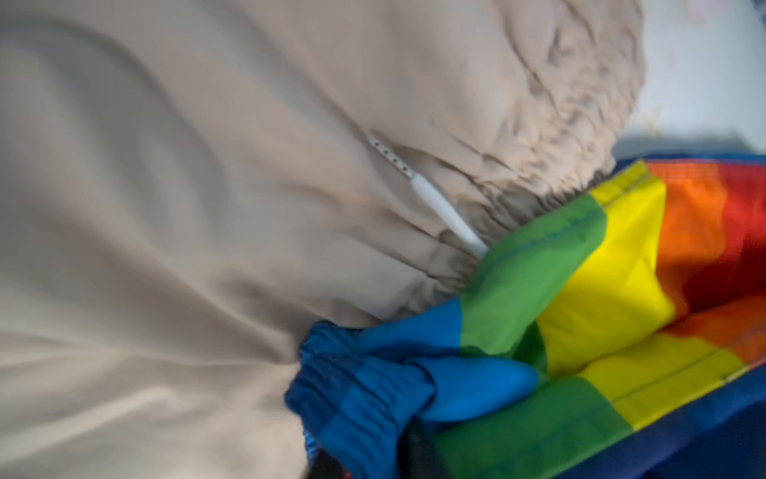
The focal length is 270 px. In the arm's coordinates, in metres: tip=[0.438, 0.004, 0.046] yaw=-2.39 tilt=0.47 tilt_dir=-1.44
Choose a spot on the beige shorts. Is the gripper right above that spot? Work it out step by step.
Beige shorts: at (208, 208)
Going straight down, the gripper lands at: (371, 415)
Error right in the picture ≈ -0.052 m
Error up in the picture ≈ 0.067 m
Picture right, in the arm's axes = (cos(yaw), sin(yaw)) = (cos(-2.39), sin(-2.39)) = (-0.731, -0.683)
Picture up, in the arm's axes = (-sin(yaw), cos(yaw)) = (0.683, -0.731)
Move = error right * picture right + error up * picture up = -0.052 * (-0.731, -0.683) + 0.067 * (0.683, -0.731) = (0.084, -0.013) m
Goal = tip + move = (0.438, 0.004) + (0.084, -0.013) = (0.522, -0.009) m
Length of the move = sqrt(0.084^2 + (-0.013)^2) = 0.085 m
Lined up (within 0.02 m)? 0.085 >= 0.02, so no
